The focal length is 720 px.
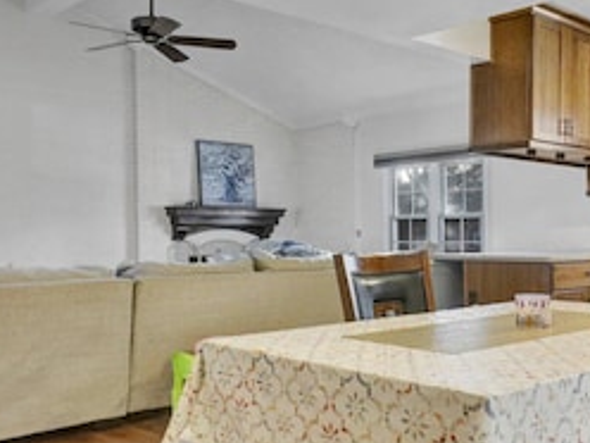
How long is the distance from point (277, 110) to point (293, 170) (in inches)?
30.9

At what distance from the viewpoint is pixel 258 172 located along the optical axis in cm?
897

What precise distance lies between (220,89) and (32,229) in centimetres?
270

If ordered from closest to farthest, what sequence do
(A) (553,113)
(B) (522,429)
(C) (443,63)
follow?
1. (B) (522,429)
2. (A) (553,113)
3. (C) (443,63)

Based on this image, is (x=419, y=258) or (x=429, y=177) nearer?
(x=419, y=258)

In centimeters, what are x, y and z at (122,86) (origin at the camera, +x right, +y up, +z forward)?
(-180, 143, 802)

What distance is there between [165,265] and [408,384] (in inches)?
122

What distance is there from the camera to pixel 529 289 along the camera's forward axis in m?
4.10

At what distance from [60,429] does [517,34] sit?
3.60m

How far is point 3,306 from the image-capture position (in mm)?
3661

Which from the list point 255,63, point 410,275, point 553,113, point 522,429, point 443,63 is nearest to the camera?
point 522,429

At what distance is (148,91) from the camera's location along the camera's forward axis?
8.13m

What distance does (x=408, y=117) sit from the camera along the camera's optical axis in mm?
7699

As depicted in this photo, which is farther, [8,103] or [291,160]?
[291,160]

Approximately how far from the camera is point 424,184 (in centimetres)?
760

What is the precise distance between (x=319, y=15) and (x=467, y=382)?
3.23 meters

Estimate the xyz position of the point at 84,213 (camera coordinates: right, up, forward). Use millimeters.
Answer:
(-2118, 82, 7724)

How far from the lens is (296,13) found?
412 cm

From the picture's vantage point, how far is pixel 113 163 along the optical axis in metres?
7.94

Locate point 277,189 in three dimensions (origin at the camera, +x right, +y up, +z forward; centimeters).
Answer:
(-19, 40, 913)

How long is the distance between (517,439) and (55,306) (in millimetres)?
3023

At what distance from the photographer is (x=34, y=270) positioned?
3888mm

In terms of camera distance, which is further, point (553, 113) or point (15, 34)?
point (15, 34)
